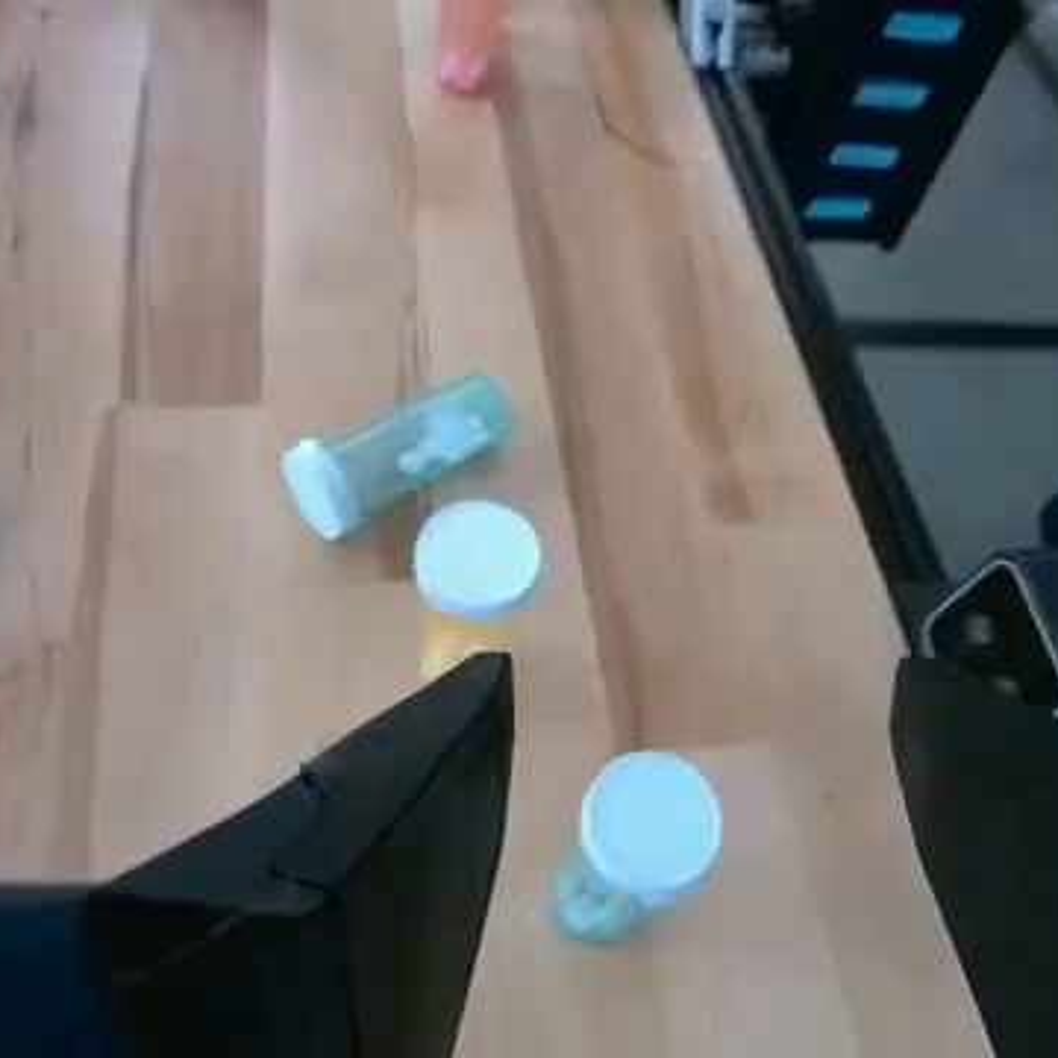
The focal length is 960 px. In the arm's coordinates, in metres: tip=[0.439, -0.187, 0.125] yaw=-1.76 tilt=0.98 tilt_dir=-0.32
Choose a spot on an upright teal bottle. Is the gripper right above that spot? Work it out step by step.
Upright teal bottle: pixel (636, 844)
Going straight down, the gripper lands at: (610, 887)
Gap right in the image ≈ 0.005 m
Gap up in the image ≈ 0.008 m
Image right, in the arm's axes = (cos(yaw), sin(yaw)) = (cos(-1.76), sin(-1.76)) = (-0.188, -0.982)
Image up, in the arm's axes = (-sin(yaw), cos(yaw)) = (0.982, -0.188)
Move = gap right × image right + gap up × image up = 0.005 × (-0.188, -0.982) + 0.008 × (0.982, -0.188) = (0.007, -0.006) m
Goal = tip + move = (0.439, -0.187) + (0.007, -0.006) = (0.446, -0.193) m
Distance to move = √(0.007² + (-0.006)²) = 0.009 m
Lined up (within 0.02 m)? 0.009 < 0.02, so yes
